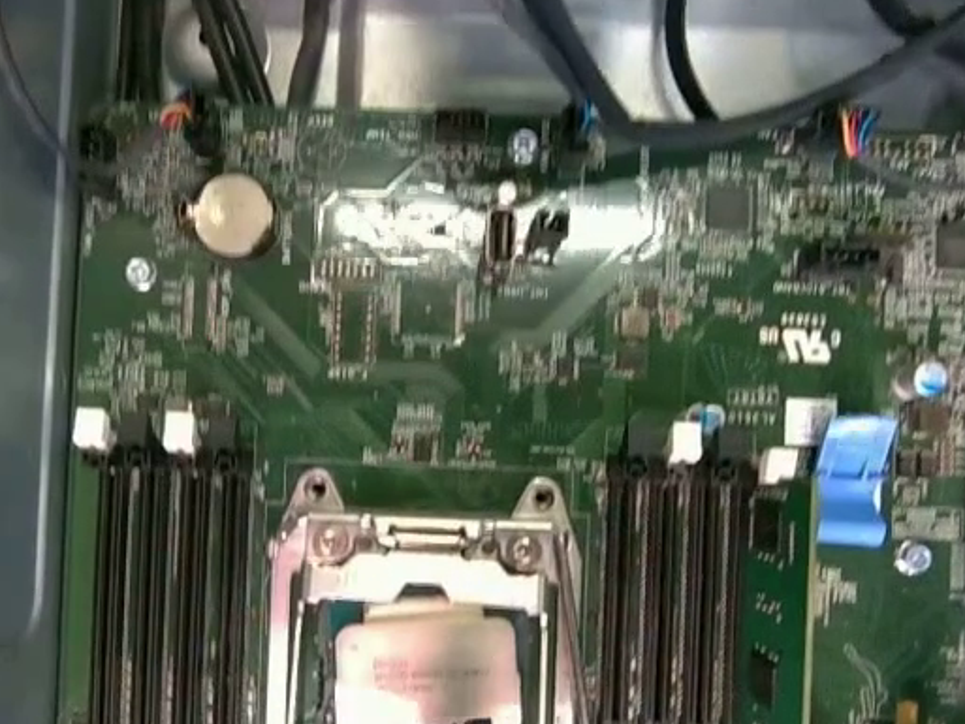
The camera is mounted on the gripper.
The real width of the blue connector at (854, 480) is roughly 17 millimeters.
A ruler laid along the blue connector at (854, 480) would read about 31 millimeters.
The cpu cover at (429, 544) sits 179 millimeters from the camera.
